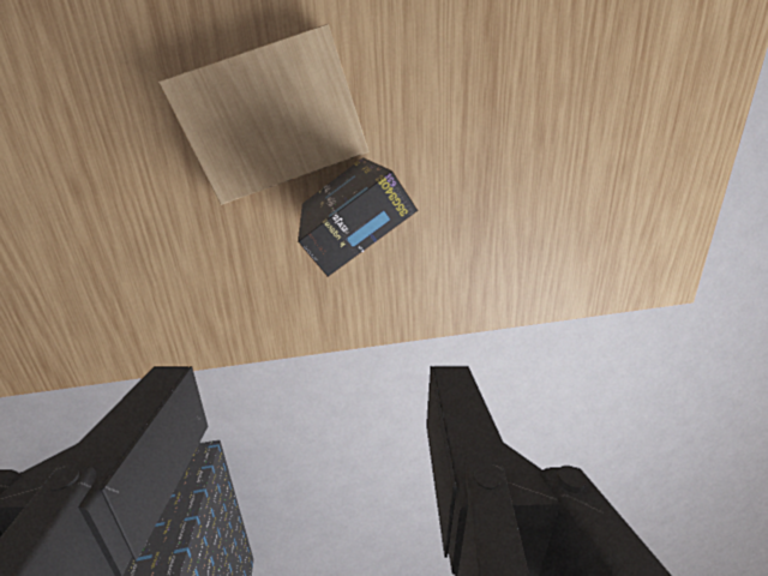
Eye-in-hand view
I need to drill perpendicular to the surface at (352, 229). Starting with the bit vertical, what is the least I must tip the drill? 0°.
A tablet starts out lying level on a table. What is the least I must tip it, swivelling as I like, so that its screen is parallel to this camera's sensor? 24°.
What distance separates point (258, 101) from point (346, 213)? 14.4cm.
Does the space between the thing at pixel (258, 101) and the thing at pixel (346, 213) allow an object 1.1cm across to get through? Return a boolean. False
